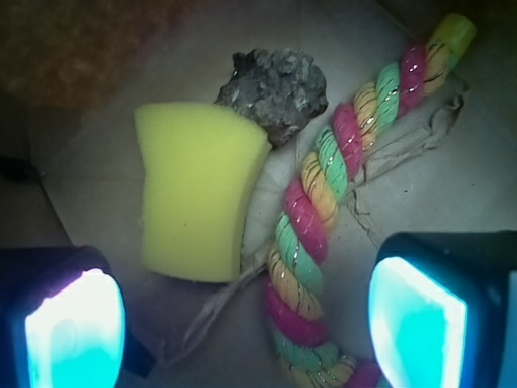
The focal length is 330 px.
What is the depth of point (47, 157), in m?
0.135
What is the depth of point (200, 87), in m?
0.140
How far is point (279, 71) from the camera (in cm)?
11.4
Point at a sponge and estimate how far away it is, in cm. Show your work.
Location: (205, 152)
Edges: (202, 104), (202, 280)
Span in pixels = 280 − 104 = 176 px
Physical span ≈ 5.6 cm
Depth = focal length × physical span / span in pixels = 330 × 5.6 / 176 = 10.5 cm
